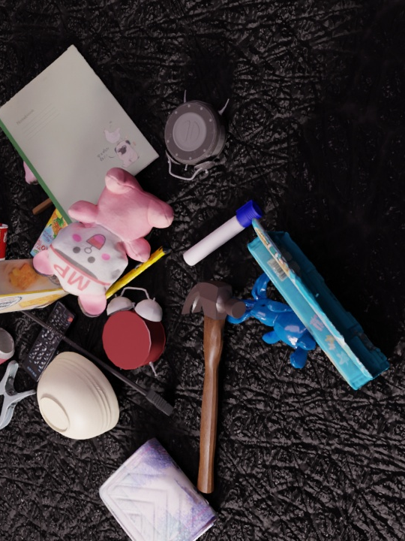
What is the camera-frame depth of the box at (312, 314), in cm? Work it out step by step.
Edge pixels: (253, 223), (375, 378)
Real size across the line of sight ≈ 24.3 cm
Apparent size = √((375 − 253)² + (378 − 223)²) = 197 px
Focal length ≈ 690 px
Distance = focal length × real size / apparent size = 690 × 24.3 / 197 = 85.1 cm
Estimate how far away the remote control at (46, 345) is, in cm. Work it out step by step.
Edge pixels: (67, 308), (28, 373)
Real size across the line of sight ≈ 13.3 cm
Apparent size = √((67 − 28)² + (373 − 308)²) = 76 px
Distance = focal length × real size / apparent size = 690 × 13.3 / 76 = 120.8 cm
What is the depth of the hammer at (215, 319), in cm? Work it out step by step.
Edge pixels: (232, 294), (197, 488)
Real size across the line of sight ≈ 28.8 cm
Apparent size = √((232 − 197)² + (488 − 294)²) = 197 px
Distance = focal length × real size / apparent size = 690 × 28.8 / 197 = 100.9 cm
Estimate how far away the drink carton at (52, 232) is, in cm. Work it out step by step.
Edge pixels: (58, 210), (32, 256)
Real size across the line of sight ≈ 9.0 cm
Apparent size = √((58 − 32)² + (256 − 210)²) = 53 px
Distance = focal length × real size / apparent size = 690 × 9.0 / 53 = 117.2 cm
